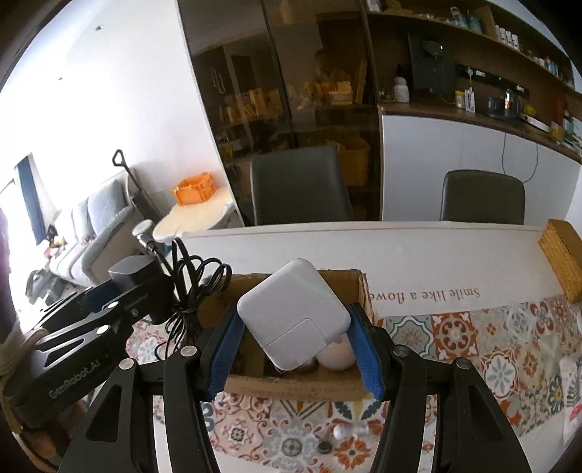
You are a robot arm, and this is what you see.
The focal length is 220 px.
In a depth map from this camera where larger values mean farther, would the white ball seen at <338, 357> have a larger value than the white square power adapter seen at <294, 314>? Format: JSON
=> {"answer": "yes"}
Pulled directly away from the camera, would the white square power adapter seen at <294, 314> lead the way ahead of the white ball seen at <338, 357>? Format: JSON
=> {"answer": "no"}
